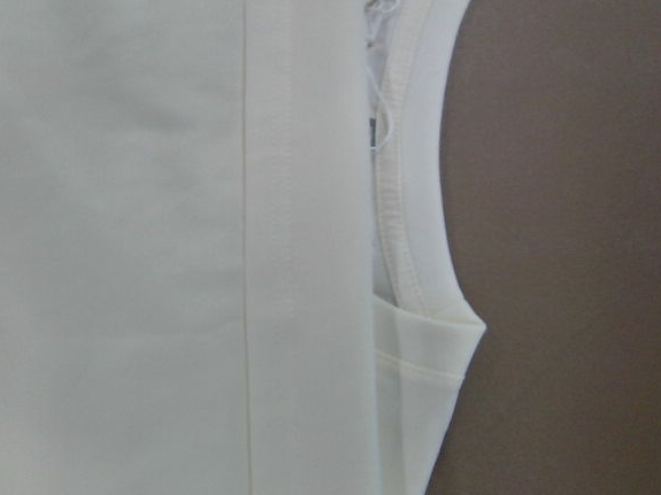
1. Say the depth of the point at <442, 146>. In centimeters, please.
23.4 cm
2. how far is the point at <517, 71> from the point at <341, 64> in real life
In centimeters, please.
8.0 cm
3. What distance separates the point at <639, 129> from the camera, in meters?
0.239 m
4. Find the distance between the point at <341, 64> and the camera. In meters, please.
0.230 m
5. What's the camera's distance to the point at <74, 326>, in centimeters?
21.0 cm
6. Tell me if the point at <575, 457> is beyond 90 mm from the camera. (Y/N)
Y
